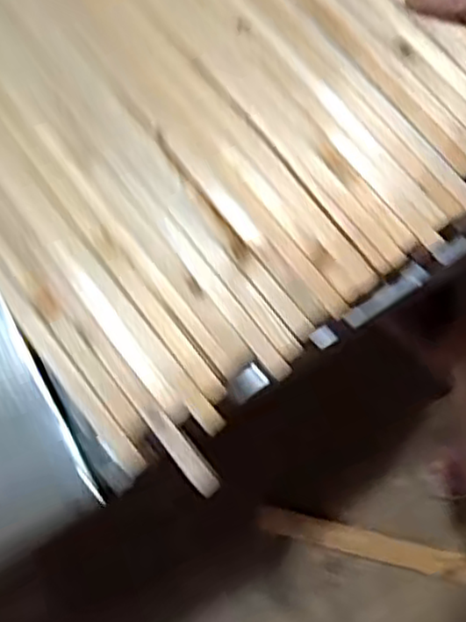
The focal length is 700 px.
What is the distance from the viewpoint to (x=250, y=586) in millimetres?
1181

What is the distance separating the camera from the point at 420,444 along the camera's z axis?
117.3cm

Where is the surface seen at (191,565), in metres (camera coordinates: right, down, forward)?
(-0.065, 0.396, 1.167)

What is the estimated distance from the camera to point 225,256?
516 millimetres

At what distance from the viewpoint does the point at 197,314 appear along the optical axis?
509 millimetres

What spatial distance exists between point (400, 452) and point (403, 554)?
0.503 feet

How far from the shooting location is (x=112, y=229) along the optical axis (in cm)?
51.6

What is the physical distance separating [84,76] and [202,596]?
35.15 inches

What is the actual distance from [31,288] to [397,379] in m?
0.82

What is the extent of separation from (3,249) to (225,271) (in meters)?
0.16

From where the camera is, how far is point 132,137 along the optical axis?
1.728 ft

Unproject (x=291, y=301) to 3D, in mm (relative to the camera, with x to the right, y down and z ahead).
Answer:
(43, -9, 509)

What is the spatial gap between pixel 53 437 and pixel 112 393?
0.13 metres

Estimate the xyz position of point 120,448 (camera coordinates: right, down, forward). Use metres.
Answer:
(-0.076, 0.091, 0.494)

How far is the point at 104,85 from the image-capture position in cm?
53.5

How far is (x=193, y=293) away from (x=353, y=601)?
32.88 inches

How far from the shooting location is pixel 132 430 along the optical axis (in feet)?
1.61

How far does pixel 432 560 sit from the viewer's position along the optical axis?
1.14 m
